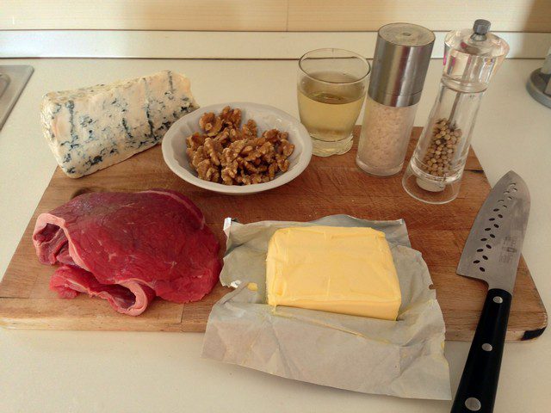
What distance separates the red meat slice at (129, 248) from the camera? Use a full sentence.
The camera depth at the red meat slice at (129, 248) is 23.9 inches.
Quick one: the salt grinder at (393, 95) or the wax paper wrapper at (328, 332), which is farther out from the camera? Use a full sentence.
Looking at the wax paper wrapper at (328, 332) and the salt grinder at (393, 95), the one further back is the salt grinder.
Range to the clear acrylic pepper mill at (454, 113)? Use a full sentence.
From the lens, the clear acrylic pepper mill at (454, 113) is about 26.3 inches away.
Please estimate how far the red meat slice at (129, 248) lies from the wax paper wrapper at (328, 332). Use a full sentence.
From the red meat slice at (129, 248) to the wax paper wrapper at (328, 332) it is 6.9 inches.
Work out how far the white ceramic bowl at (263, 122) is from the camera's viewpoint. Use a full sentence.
The white ceramic bowl at (263, 122) lies at roughly 29.0 inches from the camera.
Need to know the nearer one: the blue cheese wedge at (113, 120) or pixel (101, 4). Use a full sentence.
Between the blue cheese wedge at (113, 120) and pixel (101, 4), the one more in the foreground is the blue cheese wedge at (113, 120).
